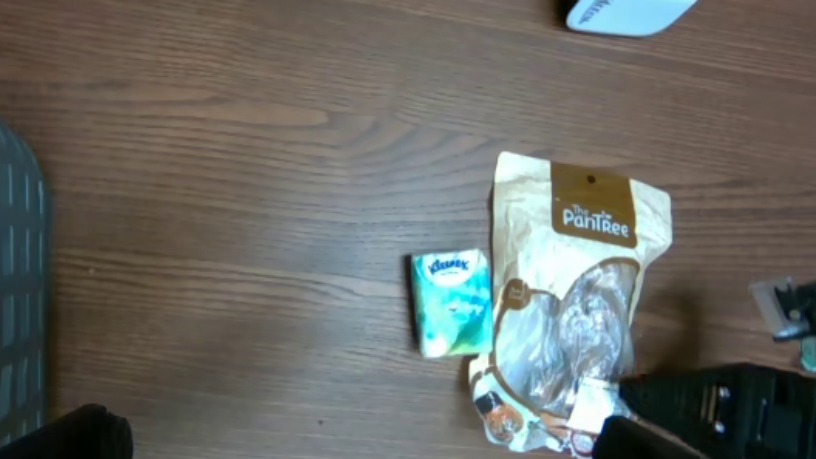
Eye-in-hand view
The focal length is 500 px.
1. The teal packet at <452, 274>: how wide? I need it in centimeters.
~5.3 centimetres.
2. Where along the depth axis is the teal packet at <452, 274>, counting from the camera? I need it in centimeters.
~35.6 centimetres.
